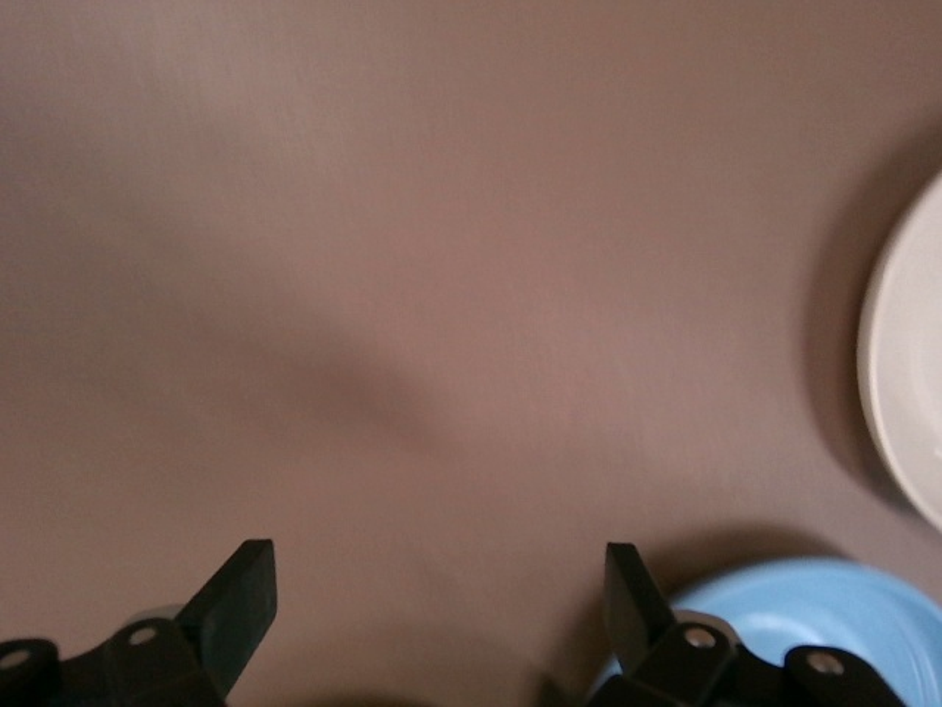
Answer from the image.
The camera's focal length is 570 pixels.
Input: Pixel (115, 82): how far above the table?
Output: 0 millimetres.
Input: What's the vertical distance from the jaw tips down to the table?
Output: 82 millimetres.
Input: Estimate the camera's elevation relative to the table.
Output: 238 millimetres.
